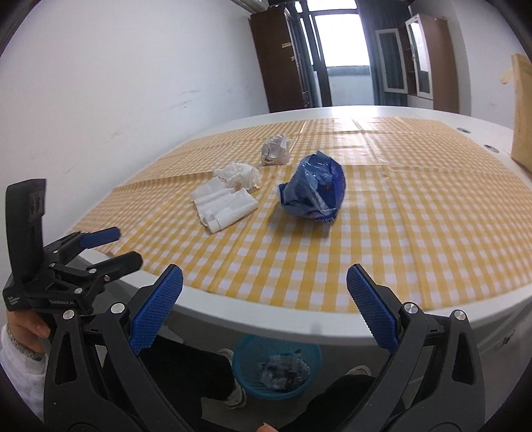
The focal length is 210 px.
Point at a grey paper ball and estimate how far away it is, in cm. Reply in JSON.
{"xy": [275, 150], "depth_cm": 38.7}
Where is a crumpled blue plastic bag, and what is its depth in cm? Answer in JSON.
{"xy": [312, 192], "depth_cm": 20.3}
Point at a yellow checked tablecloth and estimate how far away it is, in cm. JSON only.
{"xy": [415, 232], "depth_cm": 17.8}
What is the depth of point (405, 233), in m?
0.182
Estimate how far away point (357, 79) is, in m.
2.677
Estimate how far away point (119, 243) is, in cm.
27.2
